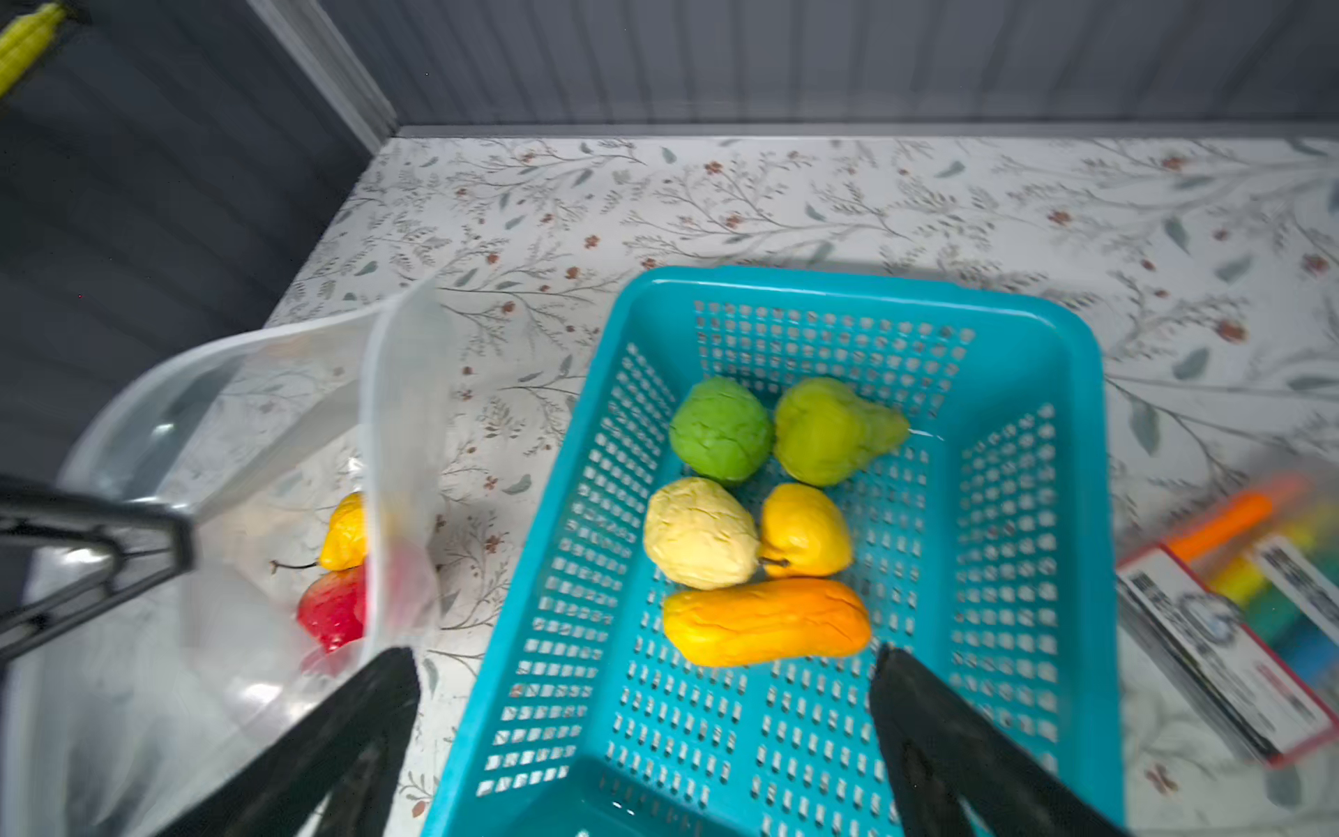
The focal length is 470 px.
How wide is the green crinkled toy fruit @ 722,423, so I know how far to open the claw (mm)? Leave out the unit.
65
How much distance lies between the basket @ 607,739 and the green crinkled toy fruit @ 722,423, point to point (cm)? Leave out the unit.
20.6
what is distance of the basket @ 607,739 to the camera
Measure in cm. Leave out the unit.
30.4
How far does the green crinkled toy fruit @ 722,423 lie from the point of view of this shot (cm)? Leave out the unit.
30.3
